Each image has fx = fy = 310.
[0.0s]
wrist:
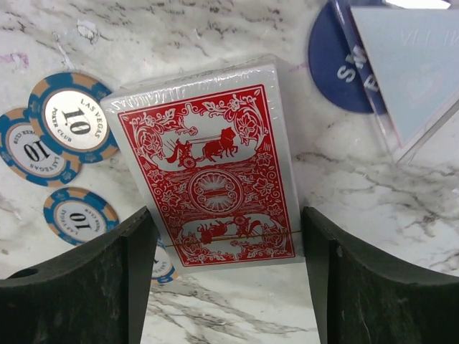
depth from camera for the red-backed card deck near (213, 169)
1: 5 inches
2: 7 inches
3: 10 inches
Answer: 1
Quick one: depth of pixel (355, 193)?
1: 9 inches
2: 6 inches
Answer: 2
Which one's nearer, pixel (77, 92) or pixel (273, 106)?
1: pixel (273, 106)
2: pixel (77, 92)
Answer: 1
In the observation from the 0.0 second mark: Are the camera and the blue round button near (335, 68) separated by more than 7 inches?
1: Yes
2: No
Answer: 2
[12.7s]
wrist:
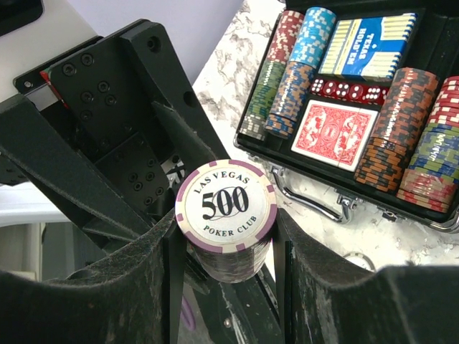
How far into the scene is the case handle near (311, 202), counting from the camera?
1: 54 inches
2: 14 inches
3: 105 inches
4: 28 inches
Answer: 2
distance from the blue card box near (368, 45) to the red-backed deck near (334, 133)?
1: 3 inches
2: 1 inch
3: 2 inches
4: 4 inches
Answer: 4
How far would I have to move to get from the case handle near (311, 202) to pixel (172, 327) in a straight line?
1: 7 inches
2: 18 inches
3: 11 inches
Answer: 3
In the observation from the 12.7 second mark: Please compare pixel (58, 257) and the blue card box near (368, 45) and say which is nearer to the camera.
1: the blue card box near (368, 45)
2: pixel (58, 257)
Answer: 1
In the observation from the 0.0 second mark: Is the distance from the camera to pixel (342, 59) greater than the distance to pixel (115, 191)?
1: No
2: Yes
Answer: 1
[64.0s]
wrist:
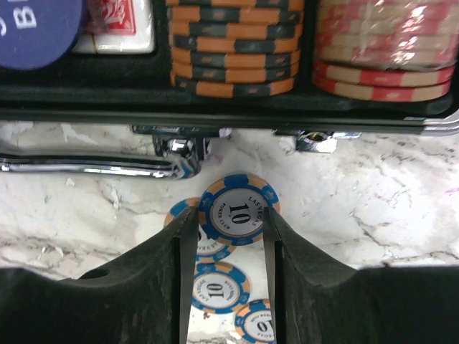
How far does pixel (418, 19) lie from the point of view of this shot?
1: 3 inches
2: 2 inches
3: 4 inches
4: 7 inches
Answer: 1
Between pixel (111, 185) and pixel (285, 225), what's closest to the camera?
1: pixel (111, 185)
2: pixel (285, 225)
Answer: 2
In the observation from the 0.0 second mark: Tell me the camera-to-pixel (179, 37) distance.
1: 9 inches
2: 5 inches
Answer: 2
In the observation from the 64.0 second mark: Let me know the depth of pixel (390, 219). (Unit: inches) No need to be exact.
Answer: 6 inches
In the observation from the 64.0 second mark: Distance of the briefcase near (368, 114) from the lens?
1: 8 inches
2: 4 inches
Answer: 2
